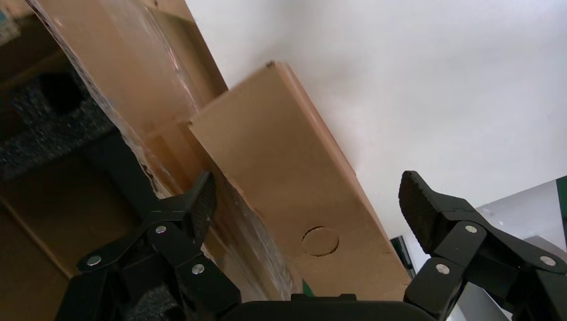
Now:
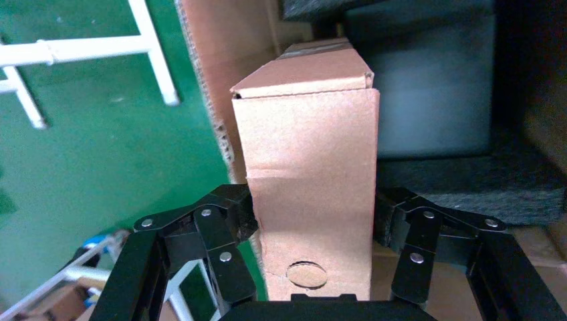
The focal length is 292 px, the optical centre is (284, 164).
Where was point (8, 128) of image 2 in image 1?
out of view
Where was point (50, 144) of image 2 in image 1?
out of view
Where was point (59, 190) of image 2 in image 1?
out of view
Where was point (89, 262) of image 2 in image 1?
out of view
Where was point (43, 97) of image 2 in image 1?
out of view
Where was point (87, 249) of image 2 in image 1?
out of view
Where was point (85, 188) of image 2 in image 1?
out of view
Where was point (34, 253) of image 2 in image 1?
out of view
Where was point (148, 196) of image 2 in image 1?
out of view
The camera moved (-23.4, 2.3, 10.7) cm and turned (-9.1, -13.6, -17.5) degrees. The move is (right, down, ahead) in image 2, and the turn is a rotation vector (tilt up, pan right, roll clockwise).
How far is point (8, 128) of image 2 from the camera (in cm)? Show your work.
In image 1: out of view, so can't triangulate
Estimated depth ≈ 120.6 cm
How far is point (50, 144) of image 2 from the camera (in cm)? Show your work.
In image 1: out of view, so can't triangulate
Estimated depth ≈ 116.9 cm
